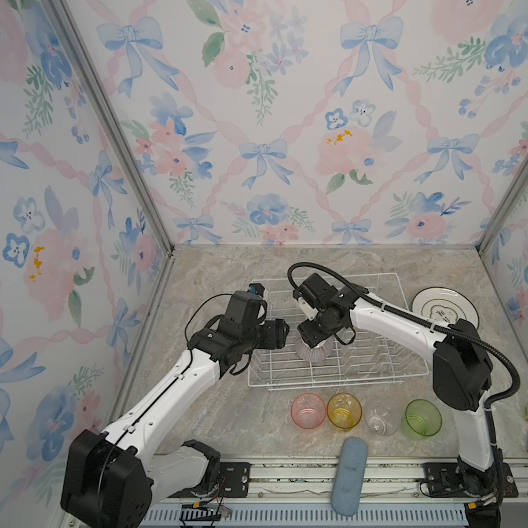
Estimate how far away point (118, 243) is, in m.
0.95
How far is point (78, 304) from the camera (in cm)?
77.4
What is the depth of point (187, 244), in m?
1.25
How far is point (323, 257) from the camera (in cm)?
120.5
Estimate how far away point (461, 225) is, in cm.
120.3
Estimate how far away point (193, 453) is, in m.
0.64
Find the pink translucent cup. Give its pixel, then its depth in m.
(308, 410), 0.853 m
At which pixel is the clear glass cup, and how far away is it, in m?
(383, 419), 0.834 m
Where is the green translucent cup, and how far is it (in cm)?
(422, 419), 83.7 cm
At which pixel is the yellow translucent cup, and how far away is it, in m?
(344, 409), 0.849 m
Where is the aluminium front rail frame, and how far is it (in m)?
(202, 485), 0.648 m
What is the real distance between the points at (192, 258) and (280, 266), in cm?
32.7
